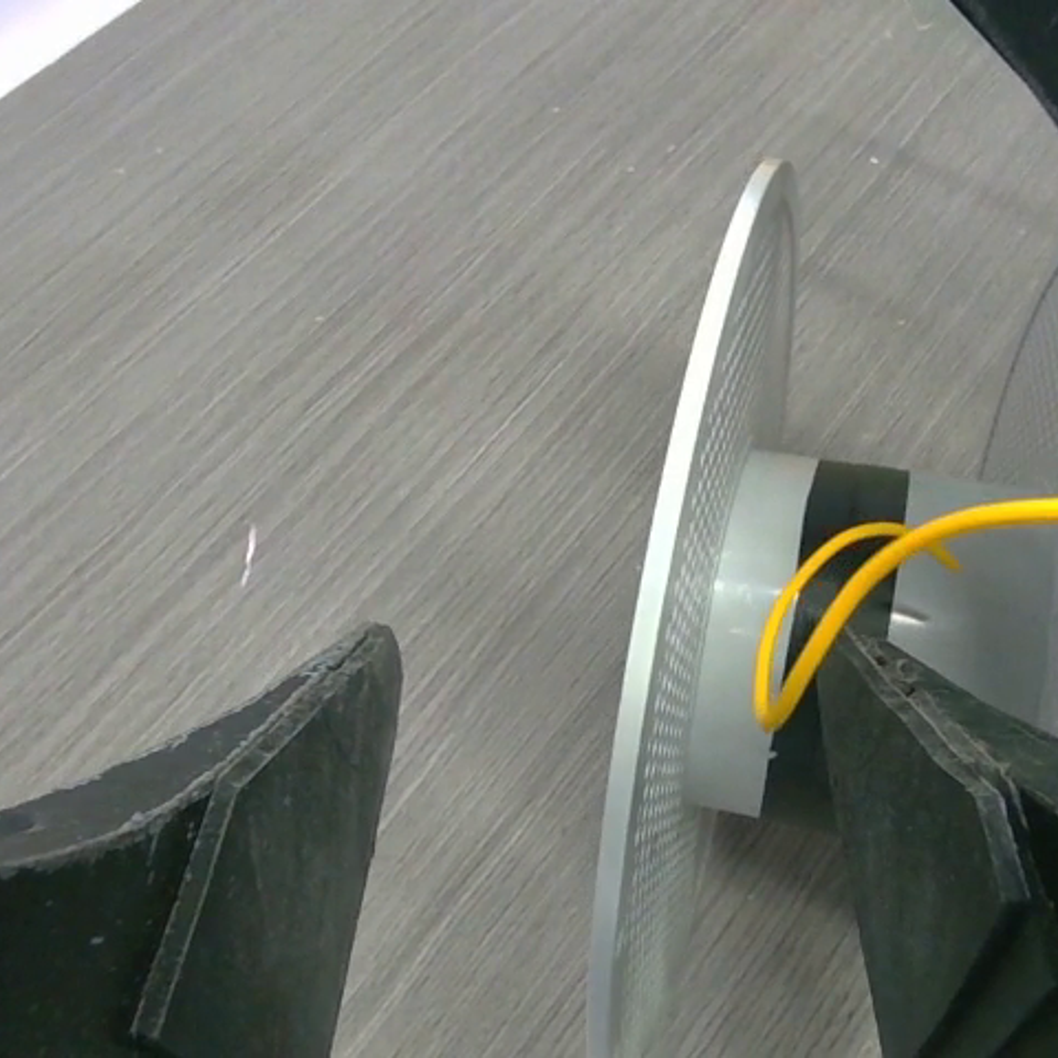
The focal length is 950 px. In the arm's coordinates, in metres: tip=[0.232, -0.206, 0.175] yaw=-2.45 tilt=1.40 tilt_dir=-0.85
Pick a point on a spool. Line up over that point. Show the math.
Spool: at (1008, 627)
Spot straight below the gripper: (693, 859)
Gap right in the image ≈ 0.065 m
Gap up in the image ≈ 0.010 m
Image right, in the arm's axes = (cos(yaw), sin(yaw)) = (cos(-2.45), sin(-2.45)) = (-0.770, -0.638)
Image up, in the arm's axes = (-sin(yaw), cos(yaw)) = (0.638, -0.770)
Move = gap right × image right + gap up × image up = 0.065 × (-0.770, -0.638) + 0.010 × (0.638, -0.770) = (-0.044, -0.049) m
Target = tip + move = (0.232, -0.206) + (-0.044, -0.049) = (0.188, -0.255) m
Distance to move = √((-0.044)² + (-0.049)²) = 0.066 m
Already lined up (within 0.02 m)? 0.066 ≥ 0.02, so no
